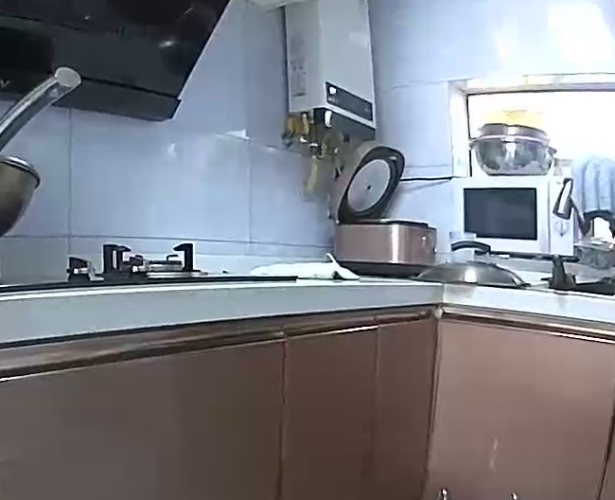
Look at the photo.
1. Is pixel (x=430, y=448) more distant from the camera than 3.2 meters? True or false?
False.
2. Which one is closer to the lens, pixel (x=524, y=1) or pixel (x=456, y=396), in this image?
pixel (x=456, y=396)
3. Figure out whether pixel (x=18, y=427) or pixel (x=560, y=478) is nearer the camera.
pixel (x=18, y=427)
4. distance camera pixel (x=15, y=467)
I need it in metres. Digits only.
0.50
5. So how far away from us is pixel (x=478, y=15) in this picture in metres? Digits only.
1.90
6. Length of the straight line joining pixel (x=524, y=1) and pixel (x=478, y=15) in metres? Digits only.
0.18
